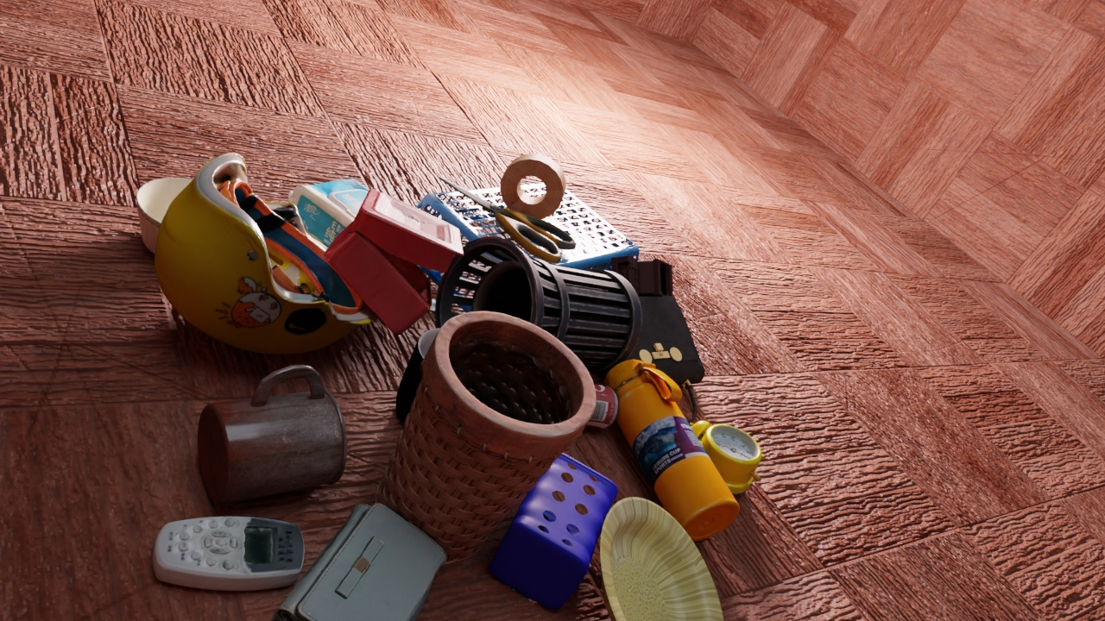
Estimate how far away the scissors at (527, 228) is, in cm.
112.6
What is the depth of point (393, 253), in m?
0.85
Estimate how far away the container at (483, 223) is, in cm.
121.7
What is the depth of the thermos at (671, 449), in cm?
95.6
